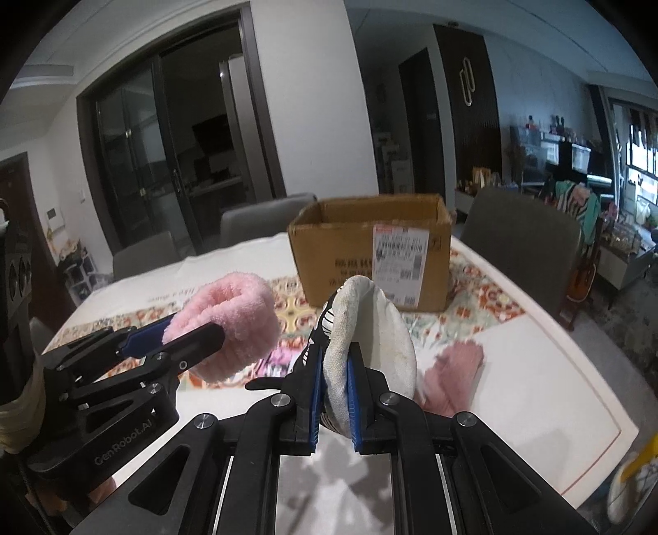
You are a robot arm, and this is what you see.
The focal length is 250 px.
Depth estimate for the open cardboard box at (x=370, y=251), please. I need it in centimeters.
~34.8 centimeters
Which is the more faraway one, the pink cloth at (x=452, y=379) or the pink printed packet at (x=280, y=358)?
the pink printed packet
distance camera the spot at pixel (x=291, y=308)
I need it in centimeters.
~46.0 centimeters
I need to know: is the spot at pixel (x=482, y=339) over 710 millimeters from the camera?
no
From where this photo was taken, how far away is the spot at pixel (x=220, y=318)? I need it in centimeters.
~14.2 centimeters
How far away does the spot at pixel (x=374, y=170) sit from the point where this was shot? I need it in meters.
~1.508 meters
